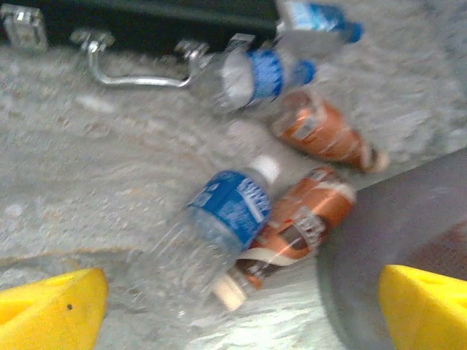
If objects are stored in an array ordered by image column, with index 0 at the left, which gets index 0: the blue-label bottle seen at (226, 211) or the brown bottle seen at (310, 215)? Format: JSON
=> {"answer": "the blue-label bottle"}
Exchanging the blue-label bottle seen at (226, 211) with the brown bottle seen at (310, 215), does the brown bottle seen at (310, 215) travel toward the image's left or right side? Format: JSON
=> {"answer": "left"}
